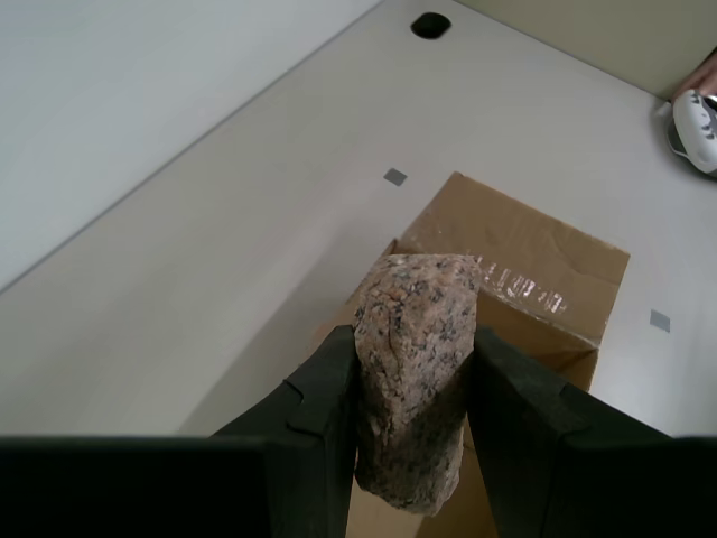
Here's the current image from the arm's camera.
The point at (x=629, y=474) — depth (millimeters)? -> 45 mm
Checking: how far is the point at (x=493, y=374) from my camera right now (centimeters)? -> 8.0 cm
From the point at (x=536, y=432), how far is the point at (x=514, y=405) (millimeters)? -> 7 mm
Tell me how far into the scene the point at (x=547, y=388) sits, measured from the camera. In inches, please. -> 2.8 in
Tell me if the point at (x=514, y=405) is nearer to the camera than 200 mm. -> Yes
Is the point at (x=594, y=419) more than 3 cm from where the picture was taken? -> Yes
